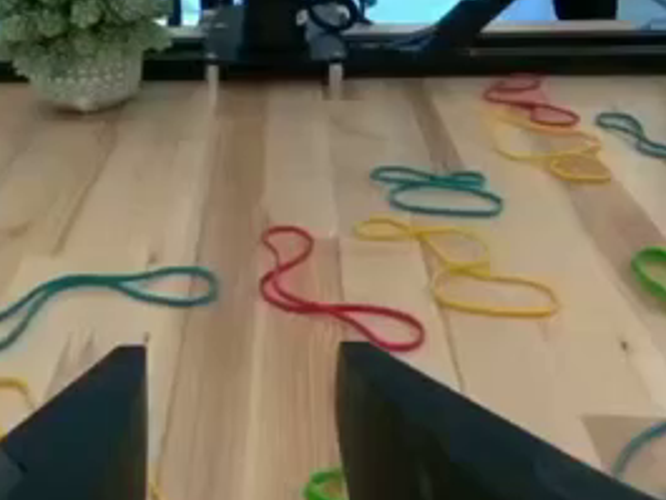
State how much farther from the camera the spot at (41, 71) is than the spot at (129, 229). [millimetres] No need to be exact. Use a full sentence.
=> From the camera, the spot at (41, 71) is more distant than the spot at (129, 229) by 123 mm.
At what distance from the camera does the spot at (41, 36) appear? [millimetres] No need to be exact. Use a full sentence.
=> Relative to the camera, the spot at (41, 36) sits at a depth of 568 mm.
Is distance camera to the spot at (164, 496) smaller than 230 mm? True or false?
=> False.
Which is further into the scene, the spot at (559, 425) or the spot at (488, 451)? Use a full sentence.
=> Between the spot at (559, 425) and the spot at (488, 451), the more distant from the lens is the spot at (559, 425).
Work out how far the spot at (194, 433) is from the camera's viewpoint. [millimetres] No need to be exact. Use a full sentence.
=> The spot at (194, 433) lies at roughly 321 mm from the camera.
